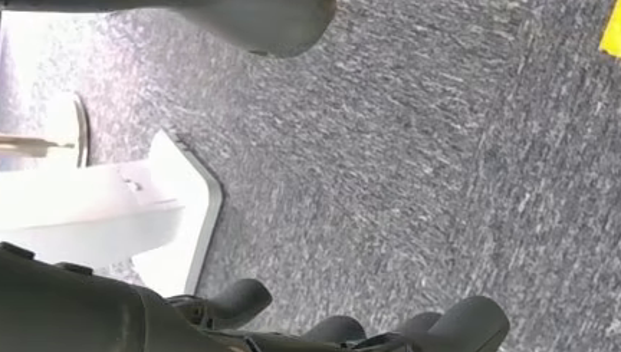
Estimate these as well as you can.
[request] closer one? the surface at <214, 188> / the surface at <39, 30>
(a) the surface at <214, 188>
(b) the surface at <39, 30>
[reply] a
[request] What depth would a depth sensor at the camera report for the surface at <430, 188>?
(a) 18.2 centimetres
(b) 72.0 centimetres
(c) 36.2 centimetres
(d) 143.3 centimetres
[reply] b
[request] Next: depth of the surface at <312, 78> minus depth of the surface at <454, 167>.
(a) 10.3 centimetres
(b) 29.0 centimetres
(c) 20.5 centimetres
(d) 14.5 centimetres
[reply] c
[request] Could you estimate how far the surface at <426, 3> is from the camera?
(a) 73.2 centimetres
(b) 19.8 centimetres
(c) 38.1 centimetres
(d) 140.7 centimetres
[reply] a
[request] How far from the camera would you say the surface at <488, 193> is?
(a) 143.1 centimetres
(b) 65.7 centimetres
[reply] b
